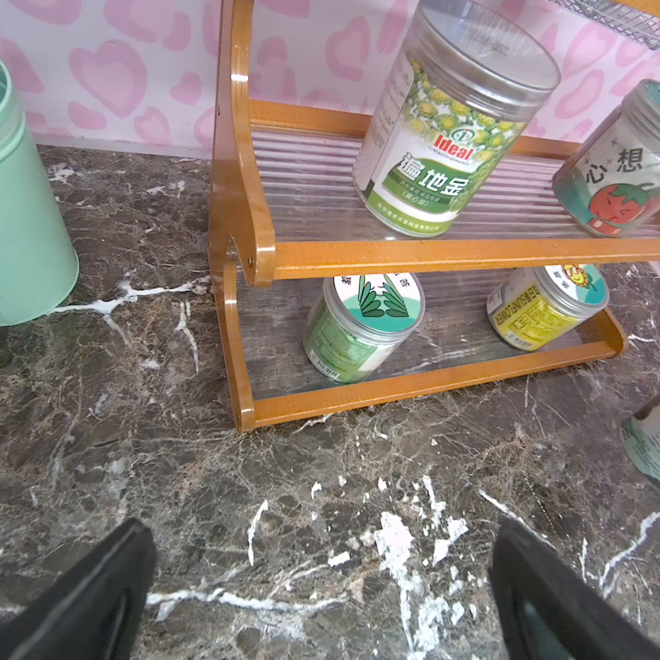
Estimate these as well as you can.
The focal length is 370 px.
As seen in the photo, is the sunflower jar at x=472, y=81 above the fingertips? Yes
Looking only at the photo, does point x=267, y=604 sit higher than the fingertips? No
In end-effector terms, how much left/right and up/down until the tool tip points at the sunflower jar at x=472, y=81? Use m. Right 0.073 metres, up 0.107 metres
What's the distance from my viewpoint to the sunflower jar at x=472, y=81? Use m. 0.176 metres
